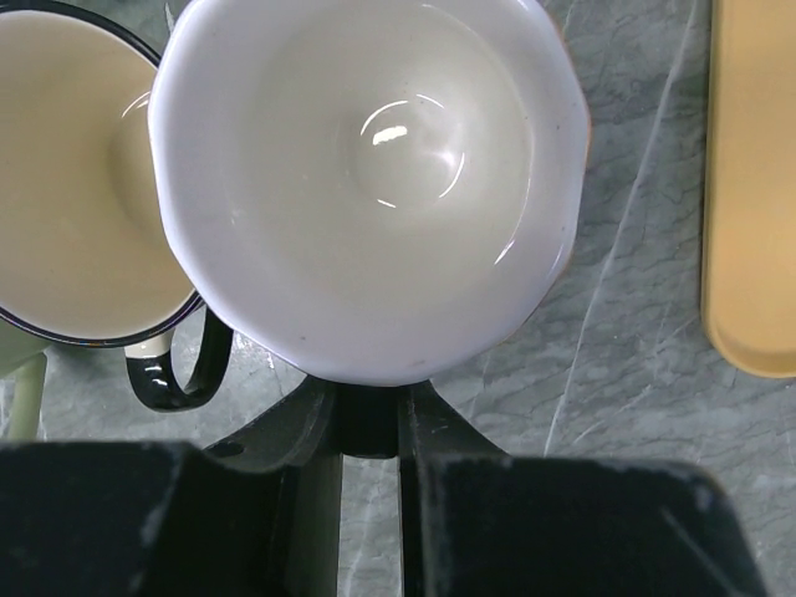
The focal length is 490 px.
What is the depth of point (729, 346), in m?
0.215
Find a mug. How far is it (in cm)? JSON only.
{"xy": [374, 187], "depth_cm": 11.2}
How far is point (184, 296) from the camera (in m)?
0.140
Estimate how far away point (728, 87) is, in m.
0.187
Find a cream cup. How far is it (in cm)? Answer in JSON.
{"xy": [75, 187], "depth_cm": 17.5}
